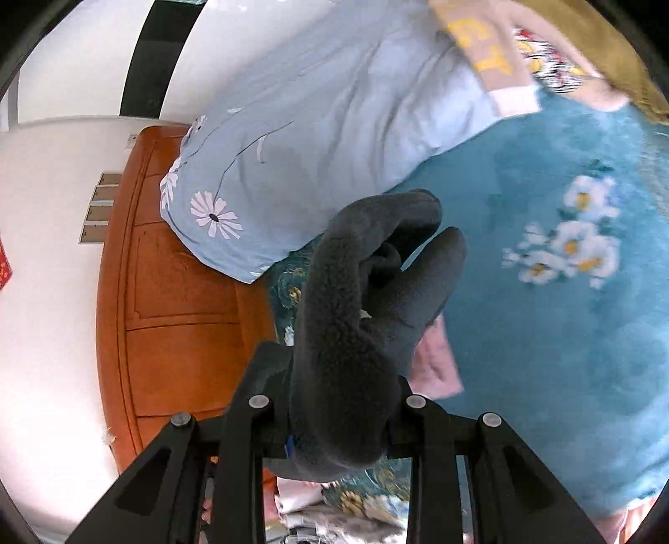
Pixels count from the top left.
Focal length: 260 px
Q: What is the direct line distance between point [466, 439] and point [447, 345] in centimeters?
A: 36.6 centimetres
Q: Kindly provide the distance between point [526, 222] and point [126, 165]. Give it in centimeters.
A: 134.4 centimetres
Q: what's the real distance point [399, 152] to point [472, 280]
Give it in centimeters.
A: 24.9 centimetres
